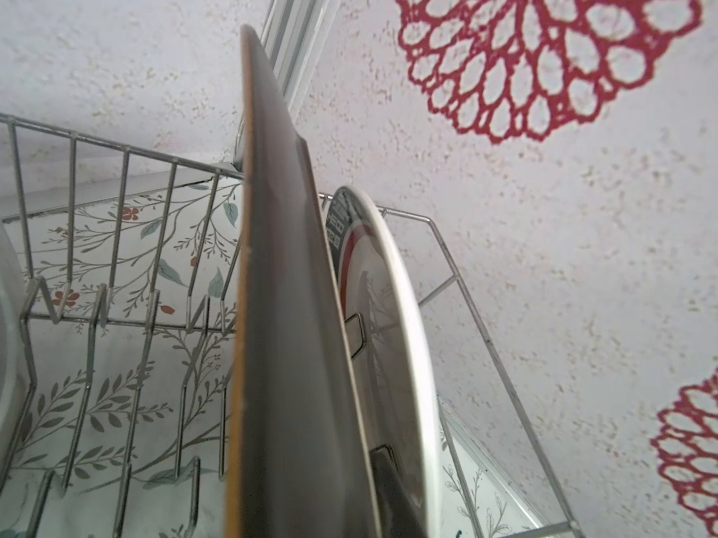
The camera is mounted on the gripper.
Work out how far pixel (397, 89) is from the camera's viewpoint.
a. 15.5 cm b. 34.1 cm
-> b
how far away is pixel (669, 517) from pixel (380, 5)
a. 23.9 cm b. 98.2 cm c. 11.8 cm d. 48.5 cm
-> d
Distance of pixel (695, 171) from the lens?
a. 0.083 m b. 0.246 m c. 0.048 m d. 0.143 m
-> b
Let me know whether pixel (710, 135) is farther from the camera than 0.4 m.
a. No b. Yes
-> a
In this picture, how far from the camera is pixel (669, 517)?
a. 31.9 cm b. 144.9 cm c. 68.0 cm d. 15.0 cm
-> a
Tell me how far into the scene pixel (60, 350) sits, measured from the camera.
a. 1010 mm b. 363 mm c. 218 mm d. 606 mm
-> c
